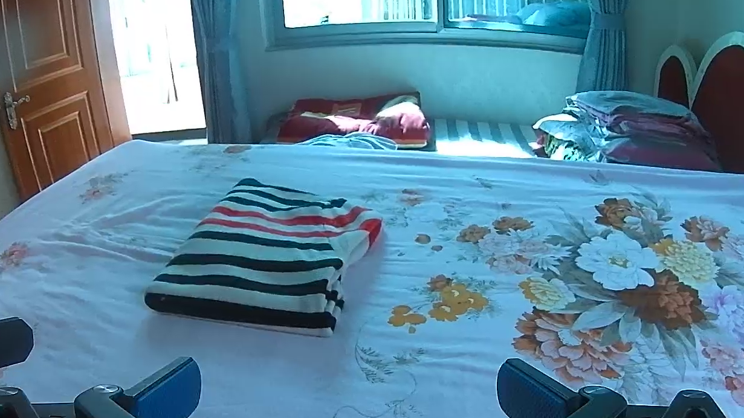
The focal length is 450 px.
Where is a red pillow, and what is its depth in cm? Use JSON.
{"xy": [396, 118], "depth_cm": 183.2}
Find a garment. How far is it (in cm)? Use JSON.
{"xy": [268, 257], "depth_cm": 52.3}
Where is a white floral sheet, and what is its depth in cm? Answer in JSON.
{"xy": [648, 284], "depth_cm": 50.0}
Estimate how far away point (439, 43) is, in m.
2.046
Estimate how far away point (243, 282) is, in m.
0.492
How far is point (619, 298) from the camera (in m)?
0.482
